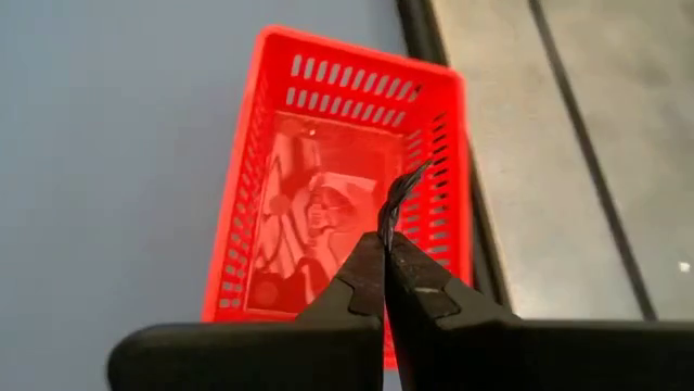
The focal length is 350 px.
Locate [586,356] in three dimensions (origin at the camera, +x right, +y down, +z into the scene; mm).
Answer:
(24, 16, 34)

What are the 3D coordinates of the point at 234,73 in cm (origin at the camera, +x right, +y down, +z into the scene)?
(-7.3, -8.1, 22.8)

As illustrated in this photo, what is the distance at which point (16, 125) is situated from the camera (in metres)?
0.187

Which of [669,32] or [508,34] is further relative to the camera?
[669,32]

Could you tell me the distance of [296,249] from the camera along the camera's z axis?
204 millimetres

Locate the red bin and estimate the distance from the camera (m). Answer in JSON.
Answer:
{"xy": [346, 173], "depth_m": 0.226}

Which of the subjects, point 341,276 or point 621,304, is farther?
point 621,304

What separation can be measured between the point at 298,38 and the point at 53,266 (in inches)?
6.60

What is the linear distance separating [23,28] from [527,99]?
1.536 m

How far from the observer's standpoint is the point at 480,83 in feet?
4.462

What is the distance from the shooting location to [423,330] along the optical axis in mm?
65

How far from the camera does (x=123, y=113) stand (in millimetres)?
203

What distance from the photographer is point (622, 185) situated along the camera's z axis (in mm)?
1413

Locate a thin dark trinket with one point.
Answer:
[396,198]

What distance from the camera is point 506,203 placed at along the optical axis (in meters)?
1.240

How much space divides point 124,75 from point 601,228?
1.576 meters

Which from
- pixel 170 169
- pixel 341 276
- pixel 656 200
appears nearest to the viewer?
pixel 341 276

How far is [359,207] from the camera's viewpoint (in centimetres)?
22.2

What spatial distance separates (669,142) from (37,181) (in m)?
2.130
